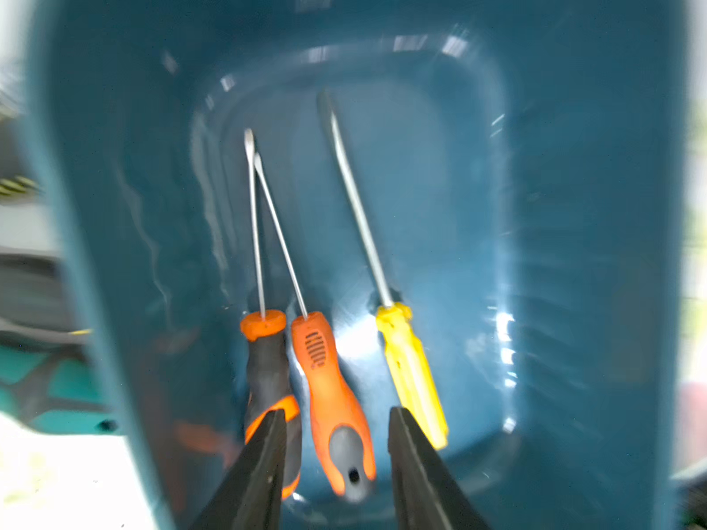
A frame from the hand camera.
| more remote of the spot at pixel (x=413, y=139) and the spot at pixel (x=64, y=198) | The spot at pixel (x=413, y=139) |
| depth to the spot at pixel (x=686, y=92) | 3.5 inches |
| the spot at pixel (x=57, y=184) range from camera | 2.6 inches |
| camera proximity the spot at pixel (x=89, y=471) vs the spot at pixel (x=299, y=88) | The spot at pixel (x=299, y=88) |
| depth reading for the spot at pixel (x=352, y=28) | 4.5 inches |
